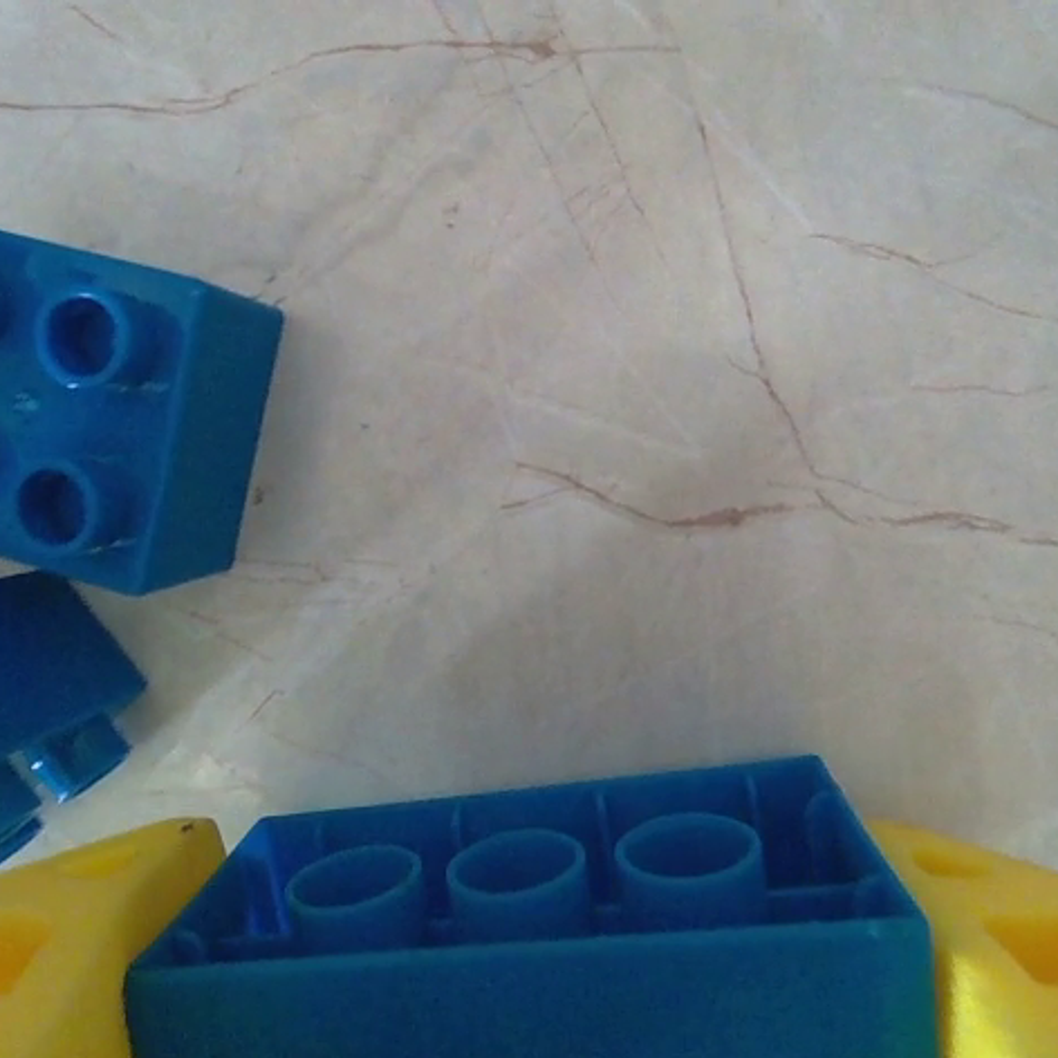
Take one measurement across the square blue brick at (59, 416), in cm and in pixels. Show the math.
Real size: about 3.0 cm
Edge pixels: (25, 561), (98, 256)
Size in pixels = sqrt((98 - 25)^2 + (561 - 256)^2) = 314 px
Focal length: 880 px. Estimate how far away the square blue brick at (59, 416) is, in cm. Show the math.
Distance = focal length * real size / size in pixels = 880 * 3.0 / 314 = 8.4 cm
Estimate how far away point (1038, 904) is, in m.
0.07
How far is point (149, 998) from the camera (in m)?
0.07
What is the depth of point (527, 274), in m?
0.10
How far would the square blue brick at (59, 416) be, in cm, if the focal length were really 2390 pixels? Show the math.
Distance = focal length * real size / size in pixels = 2390 * 3.0 / 314 = 22.8 cm
